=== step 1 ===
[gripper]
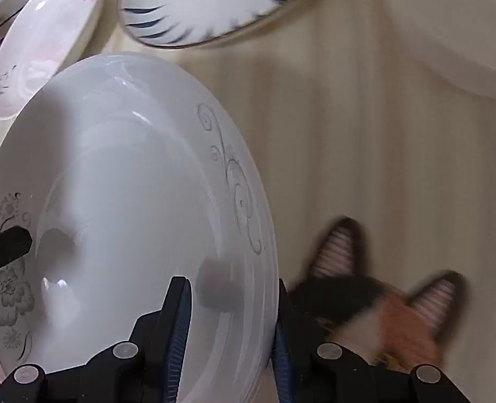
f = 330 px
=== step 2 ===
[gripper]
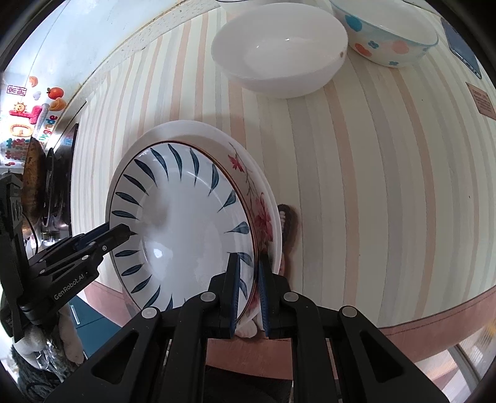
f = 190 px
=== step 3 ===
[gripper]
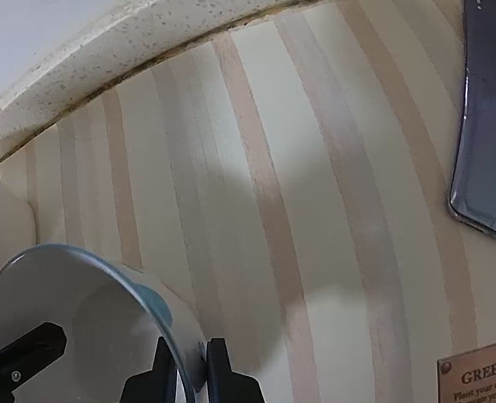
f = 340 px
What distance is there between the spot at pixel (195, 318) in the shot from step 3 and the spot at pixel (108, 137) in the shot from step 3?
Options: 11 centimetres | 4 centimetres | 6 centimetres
11 centimetres
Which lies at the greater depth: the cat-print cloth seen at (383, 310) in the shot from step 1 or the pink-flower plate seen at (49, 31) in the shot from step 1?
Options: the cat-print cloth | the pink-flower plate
the pink-flower plate
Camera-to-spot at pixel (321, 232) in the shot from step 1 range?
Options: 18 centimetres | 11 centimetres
18 centimetres
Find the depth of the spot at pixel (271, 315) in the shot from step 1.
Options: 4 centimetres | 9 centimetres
9 centimetres
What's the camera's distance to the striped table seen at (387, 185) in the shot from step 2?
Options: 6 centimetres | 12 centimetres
12 centimetres
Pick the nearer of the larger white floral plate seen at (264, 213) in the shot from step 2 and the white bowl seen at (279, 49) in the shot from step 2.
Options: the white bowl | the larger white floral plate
the larger white floral plate
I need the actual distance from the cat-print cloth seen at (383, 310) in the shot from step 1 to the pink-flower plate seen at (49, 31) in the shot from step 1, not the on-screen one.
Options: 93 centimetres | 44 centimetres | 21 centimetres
44 centimetres
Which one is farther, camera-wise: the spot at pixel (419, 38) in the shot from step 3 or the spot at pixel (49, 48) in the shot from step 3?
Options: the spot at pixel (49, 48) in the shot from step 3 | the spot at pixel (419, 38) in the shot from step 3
the spot at pixel (49, 48) in the shot from step 3
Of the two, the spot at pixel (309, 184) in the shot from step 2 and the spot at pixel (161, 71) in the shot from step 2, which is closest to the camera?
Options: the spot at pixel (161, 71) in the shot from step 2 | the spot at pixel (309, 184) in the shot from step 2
the spot at pixel (309, 184) in the shot from step 2
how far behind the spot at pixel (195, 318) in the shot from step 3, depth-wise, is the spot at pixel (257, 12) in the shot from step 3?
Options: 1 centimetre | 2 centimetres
2 centimetres
